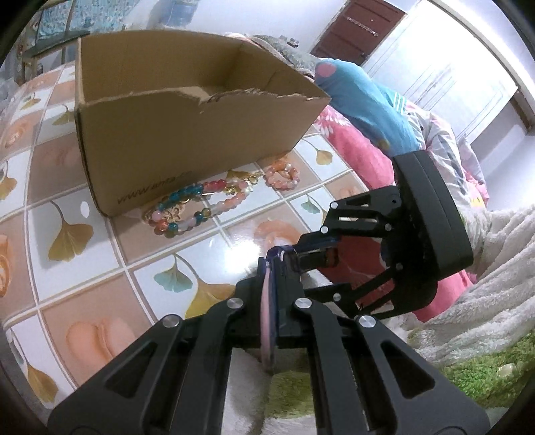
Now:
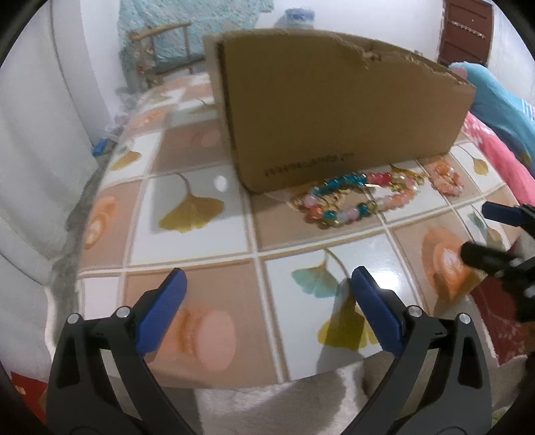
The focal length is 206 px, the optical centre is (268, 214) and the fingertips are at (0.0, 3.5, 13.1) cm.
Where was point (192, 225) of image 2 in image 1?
[74, 252]
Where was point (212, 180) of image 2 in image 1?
[78, 207]
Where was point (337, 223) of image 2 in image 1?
[180, 231]
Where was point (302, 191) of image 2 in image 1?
[151, 205]
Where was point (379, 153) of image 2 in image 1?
[221, 162]
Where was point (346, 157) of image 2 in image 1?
[185, 174]
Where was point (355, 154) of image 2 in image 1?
[193, 171]
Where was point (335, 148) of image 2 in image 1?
[178, 169]
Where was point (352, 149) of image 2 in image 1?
[192, 167]
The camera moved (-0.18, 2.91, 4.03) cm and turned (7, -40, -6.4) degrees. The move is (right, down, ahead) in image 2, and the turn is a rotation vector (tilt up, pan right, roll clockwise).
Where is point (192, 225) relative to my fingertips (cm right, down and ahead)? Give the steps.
Same point in image 1: (74, 252)
Lens distortion: too large to triangulate
Estimated depth ≈ 13.9 cm
Right of the camera ≈ -5.4 cm
Down from the camera ≈ 0.8 cm
Offset = (right, down, depth) - fingertips = (-5.4, 0.8, 13.9) - (0.0, 3.5, 13.1) = (-5.4, -2.7, 0.8) cm
Between the fingers? no
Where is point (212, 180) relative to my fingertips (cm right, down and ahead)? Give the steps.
Same point in image 1: (78, 207)
Lens distortion: too large to triangulate
Estimated depth ≈ 16.7 cm
Right of the camera ≈ -4.8 cm
Down from the camera ≈ -2.8 cm
Offset = (right, down, depth) - fingertips = (-4.8, -2.8, 16.7) - (0.0, 3.5, 13.1) = (-4.8, -6.3, 3.6) cm
Between the fingers? no
